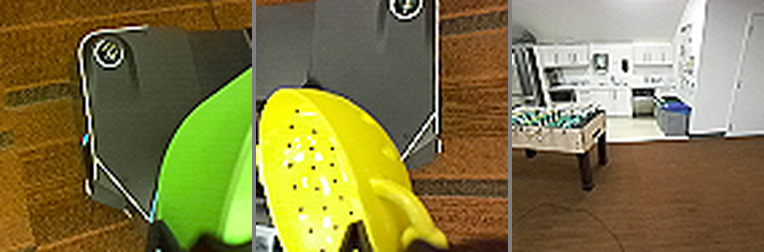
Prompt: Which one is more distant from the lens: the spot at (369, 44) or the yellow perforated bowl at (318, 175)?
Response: spot at (369, 44)

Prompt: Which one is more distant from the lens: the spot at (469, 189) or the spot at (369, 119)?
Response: spot at (469, 189)

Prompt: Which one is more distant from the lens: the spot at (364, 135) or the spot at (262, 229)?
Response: spot at (262, 229)

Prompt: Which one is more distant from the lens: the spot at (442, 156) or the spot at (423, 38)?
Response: spot at (442, 156)

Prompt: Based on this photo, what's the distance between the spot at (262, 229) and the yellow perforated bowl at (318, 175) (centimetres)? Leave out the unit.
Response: 31.2

